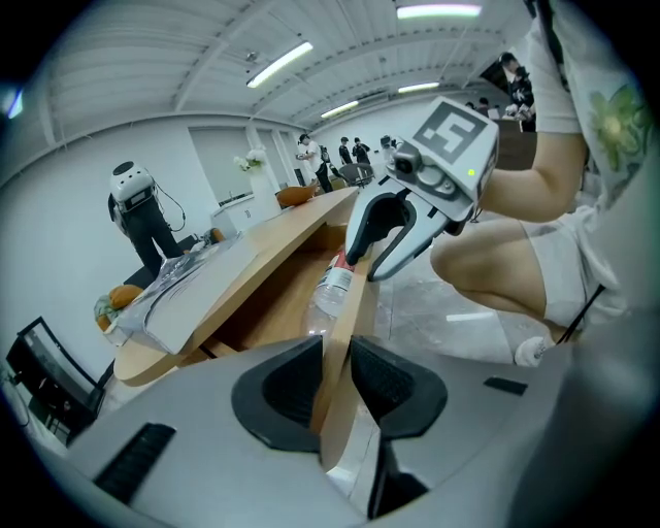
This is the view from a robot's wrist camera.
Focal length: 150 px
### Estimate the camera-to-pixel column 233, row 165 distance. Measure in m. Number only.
2.57

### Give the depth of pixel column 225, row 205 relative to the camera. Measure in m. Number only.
1.91

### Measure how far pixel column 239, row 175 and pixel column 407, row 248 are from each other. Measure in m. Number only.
3.73

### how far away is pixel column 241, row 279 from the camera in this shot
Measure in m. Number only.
0.17

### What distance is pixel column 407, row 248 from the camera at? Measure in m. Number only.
0.14

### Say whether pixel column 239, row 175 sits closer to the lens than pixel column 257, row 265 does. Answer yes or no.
no

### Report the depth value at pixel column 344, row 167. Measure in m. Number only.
2.24

